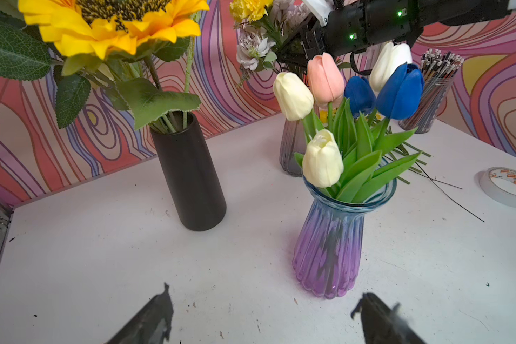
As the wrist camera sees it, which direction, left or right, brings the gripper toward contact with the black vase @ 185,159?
left
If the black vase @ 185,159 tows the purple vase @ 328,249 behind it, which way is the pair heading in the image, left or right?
left
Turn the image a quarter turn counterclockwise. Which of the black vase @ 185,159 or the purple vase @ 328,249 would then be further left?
the black vase
